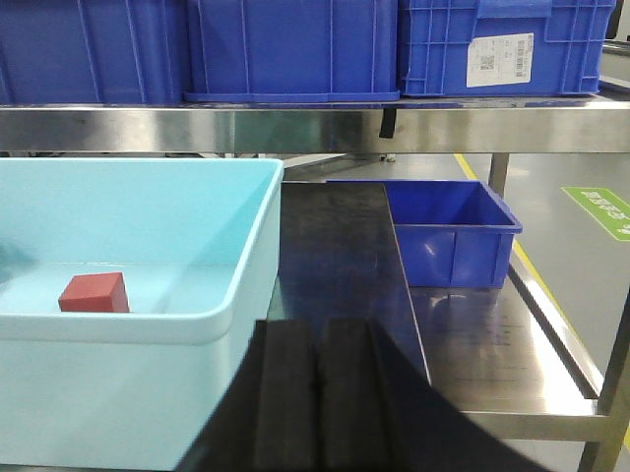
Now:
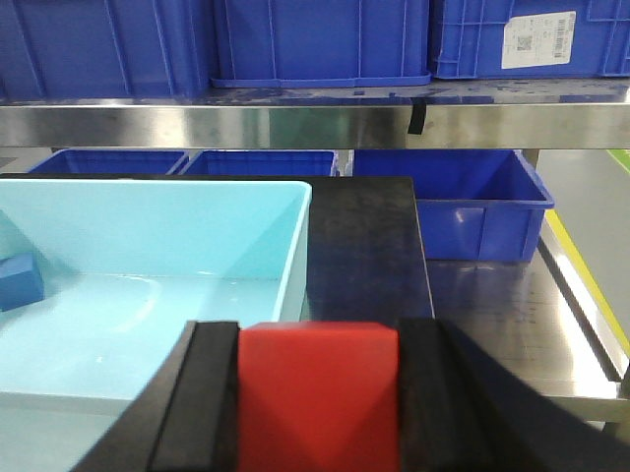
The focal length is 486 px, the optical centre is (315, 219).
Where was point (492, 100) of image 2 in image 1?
[460, 106]
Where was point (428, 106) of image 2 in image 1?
[398, 110]
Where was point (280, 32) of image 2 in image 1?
[253, 48]
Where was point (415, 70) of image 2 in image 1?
[385, 86]
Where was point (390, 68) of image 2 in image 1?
[361, 84]
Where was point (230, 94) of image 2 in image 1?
[203, 104]
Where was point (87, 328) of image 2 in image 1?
[41, 310]
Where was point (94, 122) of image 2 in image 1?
[62, 125]
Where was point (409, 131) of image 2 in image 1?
[381, 135]
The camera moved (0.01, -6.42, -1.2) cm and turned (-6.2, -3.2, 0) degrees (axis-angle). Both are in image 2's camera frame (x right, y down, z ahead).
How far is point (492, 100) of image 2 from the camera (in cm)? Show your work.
Same point in image 1: (460, 106)
Lens distortion: small
Corrected for the turn = (460, 106) rotated by (6.2, 3.2, 0) degrees = (495, 46)
Shift in y = 46 - 100 = -54 px
Pixels from centre = 46 - 219 = -173 px
Depth = (focal length * move down - pixels from centre * move ahead) / shift = (486 * (-6.42) - (-173) * (-1.2)) / (-54) = (-3120.12 - 207.6) / (-54) = -3327.72 / (-54) = 61.6 cm
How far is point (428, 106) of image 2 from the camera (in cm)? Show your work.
Same point in image 1: (398, 110)
Lens distortion: small
Corrected for the turn = (398, 110) rotated by (6.2, 3.2, 0) degrees = (429, 52)
Shift in y = 52 - 106 = -54 px
Pixels from centre = 52 - 219 = -167 px
Depth = (focal length * move down - pixels from centre * move ahead) / shift = (486 * (-6.42) - (-167) * (-1.2)) / (-54) = (-3120.12 - 200.4) / (-54) = -3320.52 / (-54) = 61.5 cm
